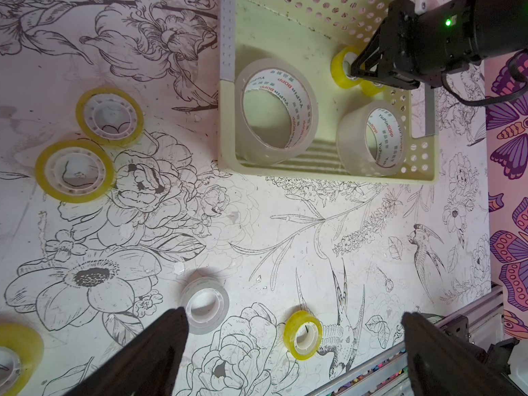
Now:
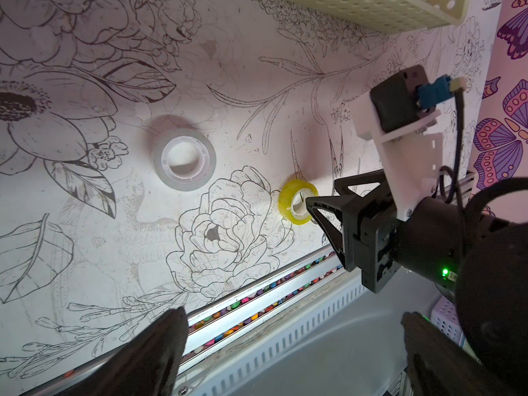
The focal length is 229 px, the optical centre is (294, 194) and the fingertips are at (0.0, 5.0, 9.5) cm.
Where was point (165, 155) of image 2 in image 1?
[189, 303]
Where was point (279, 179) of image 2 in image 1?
[285, 312]
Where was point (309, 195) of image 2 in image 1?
[312, 328]
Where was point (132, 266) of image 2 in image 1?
out of view
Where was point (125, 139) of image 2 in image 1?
[162, 290]
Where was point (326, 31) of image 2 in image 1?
[325, 189]
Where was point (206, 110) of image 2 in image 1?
[226, 261]
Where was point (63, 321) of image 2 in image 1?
out of view
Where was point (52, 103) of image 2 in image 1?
[119, 271]
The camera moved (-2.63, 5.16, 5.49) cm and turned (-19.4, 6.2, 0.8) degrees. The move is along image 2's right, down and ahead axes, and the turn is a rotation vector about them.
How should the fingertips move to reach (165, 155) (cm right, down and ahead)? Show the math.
In image 1: (189, 303)
Lens distortion: small, but non-square pixels can throw off triangulation
Estimated depth ≈ 18.2 cm
Right of the camera ≈ -10.2 cm
Down from the camera ≈ -2.8 cm
Offset = (right, down, depth) − fingertips = (-10.2, -2.8, 18.2) − (0.0, 5.0, 9.5) = (-10.2, -7.8, 8.7) cm
Between the fingers? no
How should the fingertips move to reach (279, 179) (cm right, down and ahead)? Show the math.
In image 1: (285, 312)
Lens distortion: small, but non-square pixels can throw off triangulation
Estimated depth ≈ 25.8 cm
Right of the camera ≈ -1.6 cm
Down from the camera ≈ -1.5 cm
Offset = (right, down, depth) − fingertips = (-1.6, -1.5, 25.8) − (0.0, 5.0, 9.5) = (-1.6, -6.5, 16.3) cm
Between the fingers? no
